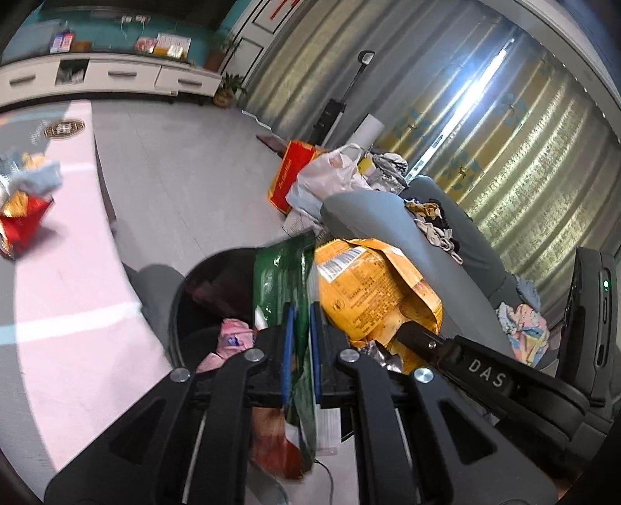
### What is the depth separation between pixel [389, 380] and pixel [306, 214], the farther of the two?
Options: 594 mm | 948 mm
948 mm

### Check whether the distance from the camera to pixel [288, 101] exceeds 1600 mm.
Options: No | Yes
Yes

### If I drew a straight line from pixel [414, 133] to pixel [288, 101], how long would it be?
Options: 281 mm | 1256 mm | 463 mm | 763 mm
1256 mm

